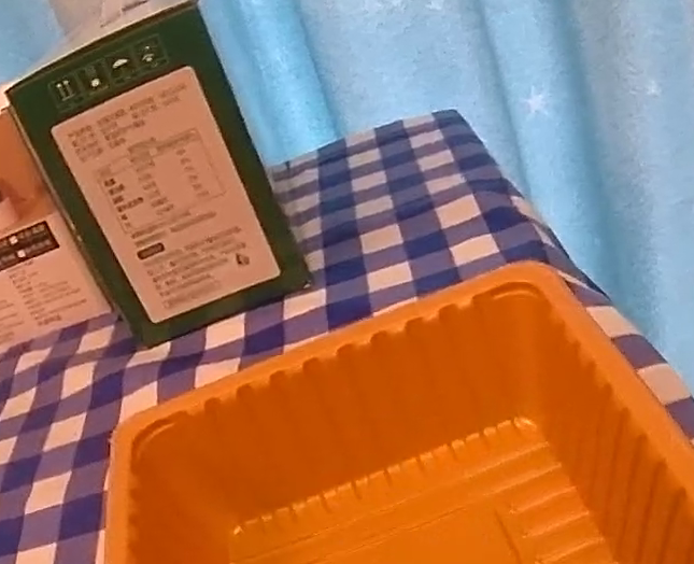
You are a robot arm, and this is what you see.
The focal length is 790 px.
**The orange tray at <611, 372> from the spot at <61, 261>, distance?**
approx 435mm

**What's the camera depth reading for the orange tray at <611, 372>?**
That's 281mm.

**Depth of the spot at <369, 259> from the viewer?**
The camera is 529mm from the spot at <369, 259>.

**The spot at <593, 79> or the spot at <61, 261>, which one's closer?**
The spot at <61, 261> is nearer the lens.

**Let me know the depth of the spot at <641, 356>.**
I'd say 360mm.

